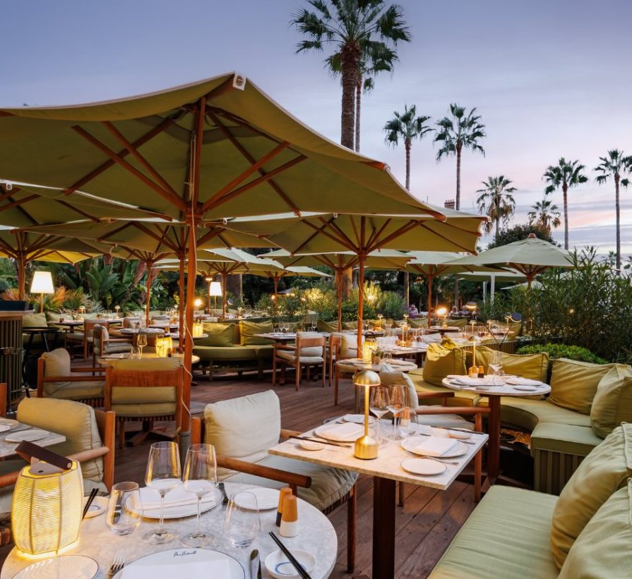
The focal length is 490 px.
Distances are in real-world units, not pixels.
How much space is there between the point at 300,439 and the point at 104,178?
113 inches

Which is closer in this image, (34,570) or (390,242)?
(34,570)

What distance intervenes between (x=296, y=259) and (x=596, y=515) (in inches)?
357

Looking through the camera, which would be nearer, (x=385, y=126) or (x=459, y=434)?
(x=459, y=434)

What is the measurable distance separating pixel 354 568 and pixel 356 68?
14326mm

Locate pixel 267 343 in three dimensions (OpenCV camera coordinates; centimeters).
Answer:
(-100, 112, 1005)

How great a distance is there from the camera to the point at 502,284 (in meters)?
27.8

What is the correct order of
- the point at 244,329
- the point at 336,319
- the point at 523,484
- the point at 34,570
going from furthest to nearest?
the point at 336,319
the point at 244,329
the point at 523,484
the point at 34,570

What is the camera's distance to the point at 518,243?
32.8ft

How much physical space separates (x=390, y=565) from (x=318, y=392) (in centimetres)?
587

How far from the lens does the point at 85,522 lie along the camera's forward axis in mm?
1708

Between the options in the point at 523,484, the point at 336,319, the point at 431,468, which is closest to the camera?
the point at 431,468

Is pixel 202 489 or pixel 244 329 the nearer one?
pixel 202 489

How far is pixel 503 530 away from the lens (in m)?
2.34

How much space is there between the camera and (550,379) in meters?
5.50

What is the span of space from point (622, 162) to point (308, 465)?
4419 centimetres

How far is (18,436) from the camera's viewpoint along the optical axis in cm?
267

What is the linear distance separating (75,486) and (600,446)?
235 centimetres

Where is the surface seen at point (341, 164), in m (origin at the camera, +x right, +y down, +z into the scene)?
(0.16, -0.76, 3.00)

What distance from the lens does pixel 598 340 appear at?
667cm

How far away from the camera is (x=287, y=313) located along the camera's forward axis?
14.6 metres

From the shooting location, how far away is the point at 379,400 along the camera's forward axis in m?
2.63

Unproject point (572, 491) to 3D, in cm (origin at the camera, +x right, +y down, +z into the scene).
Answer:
(109, 86, 206)
